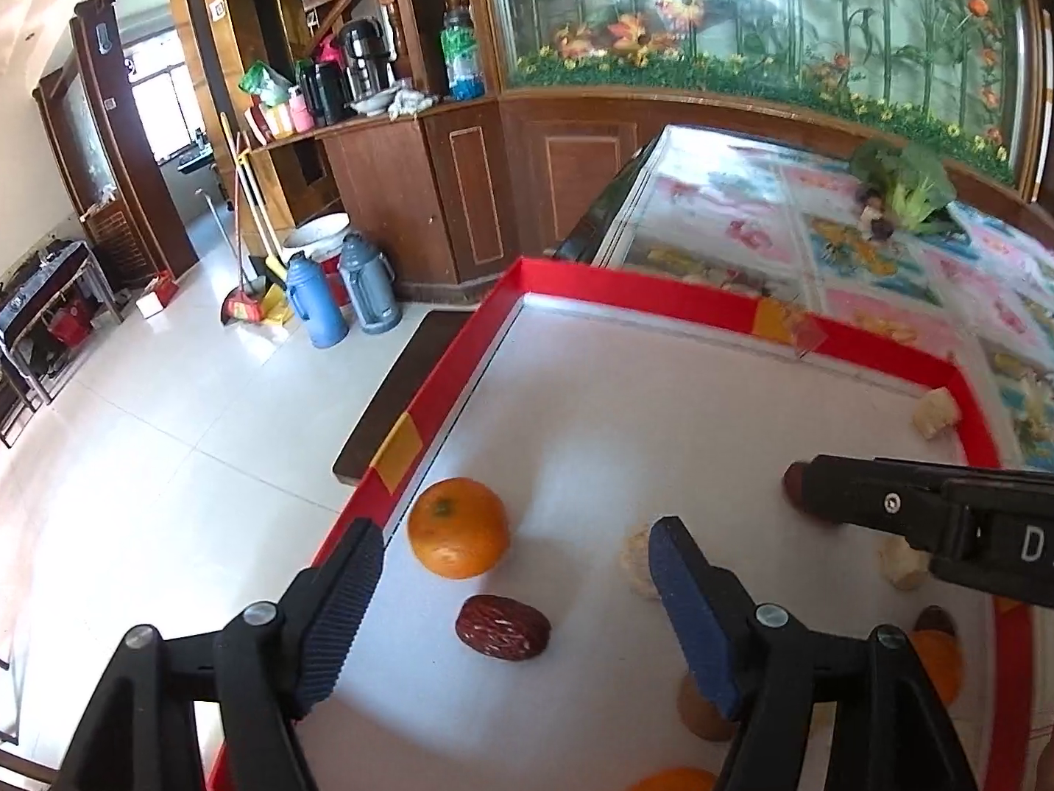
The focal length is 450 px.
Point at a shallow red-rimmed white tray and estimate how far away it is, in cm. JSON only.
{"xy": [606, 400], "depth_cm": 18.5}
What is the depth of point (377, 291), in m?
1.45
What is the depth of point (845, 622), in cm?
10.9
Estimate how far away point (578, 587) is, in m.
0.13
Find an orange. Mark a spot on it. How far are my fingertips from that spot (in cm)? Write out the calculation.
Where the fingertips would meet: at (513, 526), depth ≈ 13.1 cm
Orange: at (459, 536), depth ≈ 11.8 cm
Forward = object depth - fingertip depth = 11.8 - 13.1 = -1.3 cm
Right of the fingertips ≈ -1.4 cm
Down from the fingertips ≈ 0.0 cm
Distance = √(forward² + right² + down²) = √((-1.3)² + (-1.4)² + 0.0²) = 1.9 cm
